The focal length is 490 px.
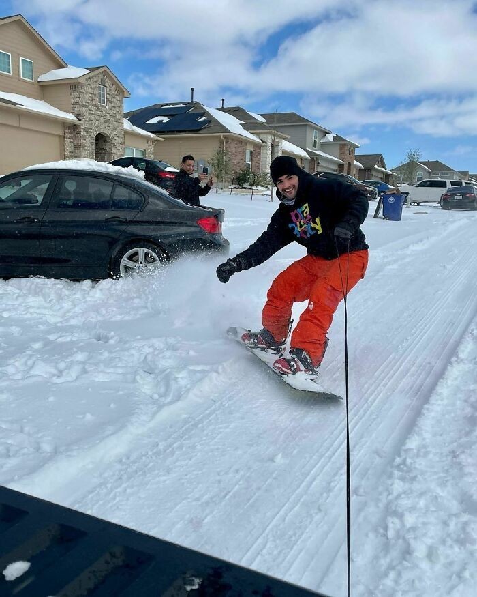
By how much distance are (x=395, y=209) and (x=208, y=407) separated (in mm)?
16502

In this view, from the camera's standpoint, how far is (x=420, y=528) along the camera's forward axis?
6.59ft

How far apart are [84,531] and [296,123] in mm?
44628

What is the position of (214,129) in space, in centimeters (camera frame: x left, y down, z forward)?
(142, -992, 2900)

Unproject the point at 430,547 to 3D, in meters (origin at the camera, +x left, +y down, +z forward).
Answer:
(-0.74, 0.96, 1.90)

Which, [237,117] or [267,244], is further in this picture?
[237,117]

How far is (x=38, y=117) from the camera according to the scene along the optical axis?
65.8 ft

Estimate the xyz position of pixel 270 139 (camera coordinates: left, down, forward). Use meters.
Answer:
(-2.12, -10.63, 33.09)

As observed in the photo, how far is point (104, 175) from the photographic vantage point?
19.9 ft

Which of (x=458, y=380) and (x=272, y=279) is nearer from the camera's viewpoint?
(x=458, y=380)

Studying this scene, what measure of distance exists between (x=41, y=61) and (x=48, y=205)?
1972 centimetres

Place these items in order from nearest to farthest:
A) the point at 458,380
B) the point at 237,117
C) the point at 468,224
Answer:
the point at 458,380, the point at 468,224, the point at 237,117

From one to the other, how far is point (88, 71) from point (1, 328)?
2122 centimetres

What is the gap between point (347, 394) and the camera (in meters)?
2.63

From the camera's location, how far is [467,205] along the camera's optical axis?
2553cm

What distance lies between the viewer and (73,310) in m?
4.97

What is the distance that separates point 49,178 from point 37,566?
5.45 m

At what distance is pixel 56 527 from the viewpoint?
5.09ft

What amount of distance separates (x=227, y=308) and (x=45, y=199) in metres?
2.77

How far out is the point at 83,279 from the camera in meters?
5.83

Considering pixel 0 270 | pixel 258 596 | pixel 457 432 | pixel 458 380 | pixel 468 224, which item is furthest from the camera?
pixel 468 224

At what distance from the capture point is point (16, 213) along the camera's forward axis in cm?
590

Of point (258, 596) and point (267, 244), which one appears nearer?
point (258, 596)
